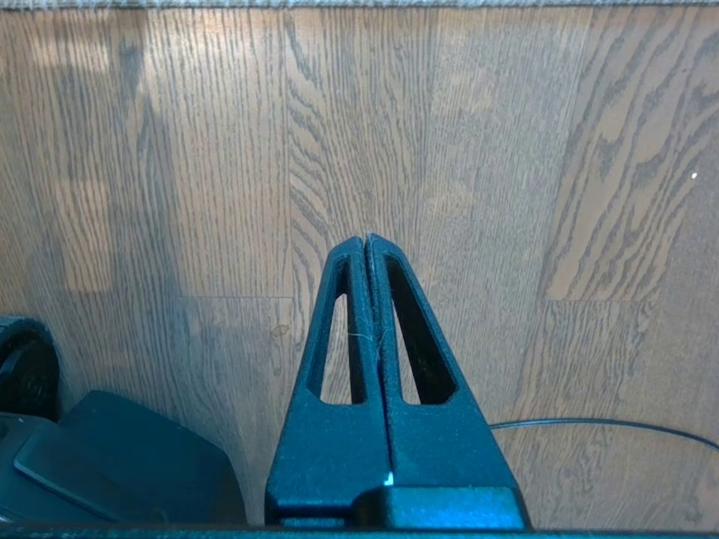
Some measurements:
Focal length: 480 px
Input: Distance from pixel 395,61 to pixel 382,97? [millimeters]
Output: Roughly 30 mm.
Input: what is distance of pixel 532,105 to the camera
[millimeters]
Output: Roughly 432 mm.
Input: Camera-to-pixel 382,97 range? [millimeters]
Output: Roughly 425 mm.
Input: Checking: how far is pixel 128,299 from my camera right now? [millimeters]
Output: Roughly 498 mm.
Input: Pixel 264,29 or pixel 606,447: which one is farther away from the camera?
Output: Pixel 606,447.
